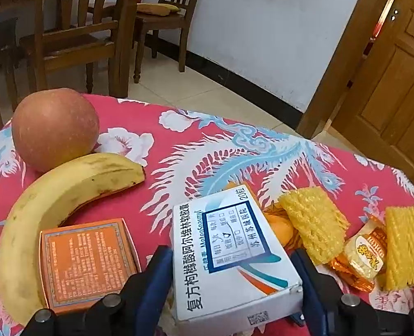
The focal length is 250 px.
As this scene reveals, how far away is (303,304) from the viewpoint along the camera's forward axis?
3.40 inches

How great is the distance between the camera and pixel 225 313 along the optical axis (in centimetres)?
8.2

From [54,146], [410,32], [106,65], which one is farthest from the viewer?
[106,65]

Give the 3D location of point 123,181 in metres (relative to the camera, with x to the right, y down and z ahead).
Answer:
(-0.061, 0.009, 0.177)

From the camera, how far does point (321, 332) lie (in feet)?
0.206

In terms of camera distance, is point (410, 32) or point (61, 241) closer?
point (61, 241)

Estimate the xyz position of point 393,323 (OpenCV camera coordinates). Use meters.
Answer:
(0.061, 0.051, 0.054)

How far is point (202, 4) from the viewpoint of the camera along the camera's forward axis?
4.869 ft

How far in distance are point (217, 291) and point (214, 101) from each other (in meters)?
1.481

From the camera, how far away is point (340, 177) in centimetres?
26.9

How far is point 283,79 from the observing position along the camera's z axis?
1370mm

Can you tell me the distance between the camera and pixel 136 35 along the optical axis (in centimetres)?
132.5

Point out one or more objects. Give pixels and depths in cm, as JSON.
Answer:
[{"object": "apple", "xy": [54, 129], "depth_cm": 15.3}, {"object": "red flowered tablecloth", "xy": [195, 161], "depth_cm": 23.5}, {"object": "orange candy wrapper", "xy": [361, 256], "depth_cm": 16.3}, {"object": "banana", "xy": [48, 211], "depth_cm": 13.3}, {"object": "orange box", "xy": [87, 264], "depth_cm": 10.3}]

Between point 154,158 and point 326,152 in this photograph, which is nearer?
point 154,158

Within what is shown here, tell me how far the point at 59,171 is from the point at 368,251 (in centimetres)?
24.2

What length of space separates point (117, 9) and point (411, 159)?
1.740 m

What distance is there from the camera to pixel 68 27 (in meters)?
0.702

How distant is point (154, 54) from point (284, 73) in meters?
1.071
